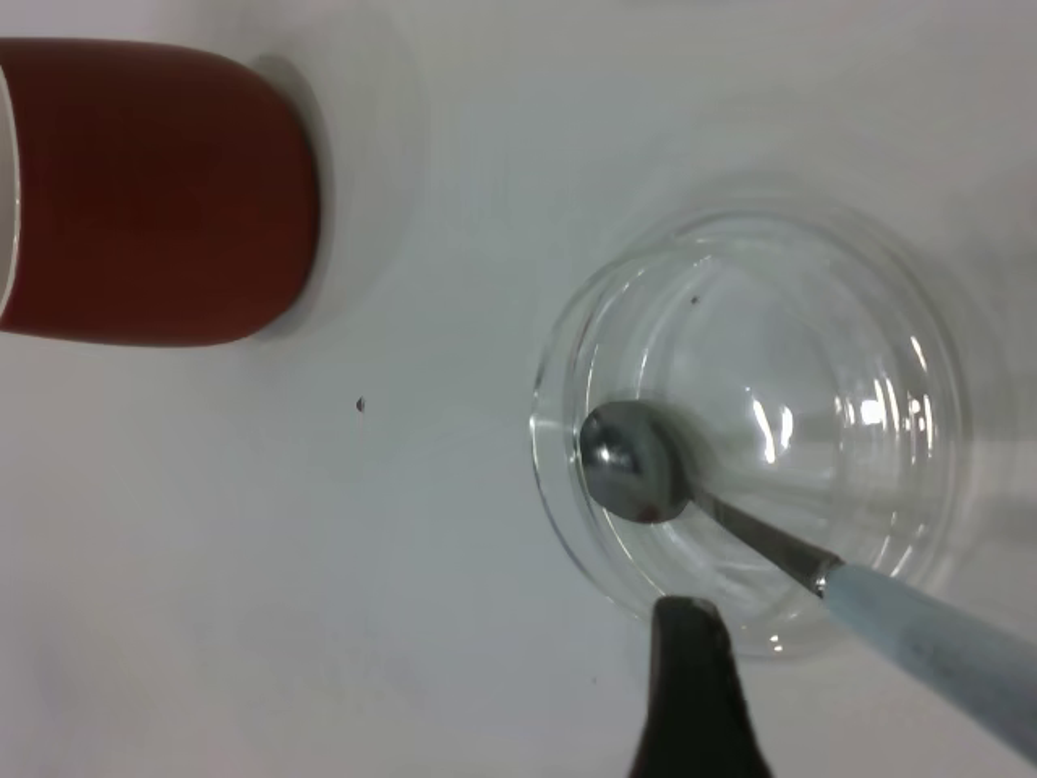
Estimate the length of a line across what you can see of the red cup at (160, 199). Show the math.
Actual span ~ 8.8 cm
Endpoints: (160, 46), (160, 346)
Apparent span = 346 - 46 = 300 px
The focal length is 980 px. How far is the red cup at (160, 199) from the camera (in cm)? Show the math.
Depth = focal length * actual span / apparent span = 980 * 8.8 / 300 = 28.7 cm
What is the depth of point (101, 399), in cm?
45.8
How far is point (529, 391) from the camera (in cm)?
24.9
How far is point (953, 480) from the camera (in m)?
0.172
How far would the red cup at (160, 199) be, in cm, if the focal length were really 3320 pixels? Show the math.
Depth = focal length * actual span / apparent span = 3320 * 8.8 / 300 = 97.4 cm
